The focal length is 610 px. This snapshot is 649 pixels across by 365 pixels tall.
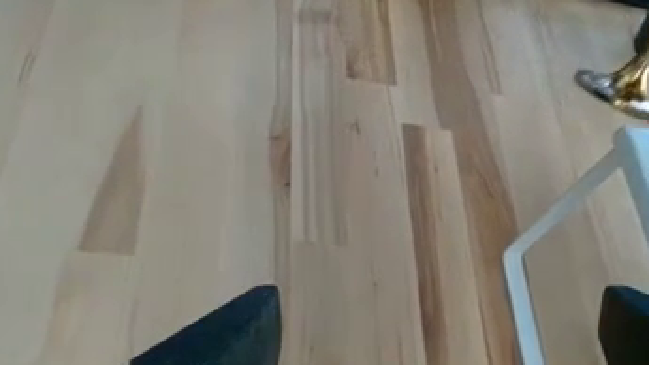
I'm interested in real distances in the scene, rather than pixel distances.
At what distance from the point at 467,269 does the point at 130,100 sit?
0.265 meters

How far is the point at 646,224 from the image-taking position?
0.292m

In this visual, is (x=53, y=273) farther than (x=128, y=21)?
No

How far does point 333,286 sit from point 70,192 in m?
0.174

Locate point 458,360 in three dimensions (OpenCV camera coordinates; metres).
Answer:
(0.088, 0.117, 0.389)

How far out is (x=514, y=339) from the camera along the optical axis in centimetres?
40.5

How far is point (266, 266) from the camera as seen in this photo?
1.304 feet

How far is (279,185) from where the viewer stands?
43.4cm

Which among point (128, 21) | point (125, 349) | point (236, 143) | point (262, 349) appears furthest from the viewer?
point (128, 21)

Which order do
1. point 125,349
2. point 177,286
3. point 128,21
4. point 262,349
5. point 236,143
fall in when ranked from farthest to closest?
point 128,21
point 236,143
point 177,286
point 125,349
point 262,349

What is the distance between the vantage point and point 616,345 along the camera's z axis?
0.311 ft

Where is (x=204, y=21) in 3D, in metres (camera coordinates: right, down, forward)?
(-0.093, -0.127, 0.501)

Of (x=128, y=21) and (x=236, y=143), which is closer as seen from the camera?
(x=236, y=143)

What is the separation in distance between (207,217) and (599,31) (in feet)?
1.524

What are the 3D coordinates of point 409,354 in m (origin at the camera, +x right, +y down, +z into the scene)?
(0.055, 0.111, 0.385)

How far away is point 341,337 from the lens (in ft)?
1.251

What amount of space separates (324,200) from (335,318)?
0.088 meters

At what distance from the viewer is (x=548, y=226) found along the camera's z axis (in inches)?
15.61

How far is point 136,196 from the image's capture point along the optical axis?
40.4 centimetres

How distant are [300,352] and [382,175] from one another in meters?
0.151

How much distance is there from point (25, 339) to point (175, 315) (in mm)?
78

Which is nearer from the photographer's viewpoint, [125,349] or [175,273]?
[125,349]

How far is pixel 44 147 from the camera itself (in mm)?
410
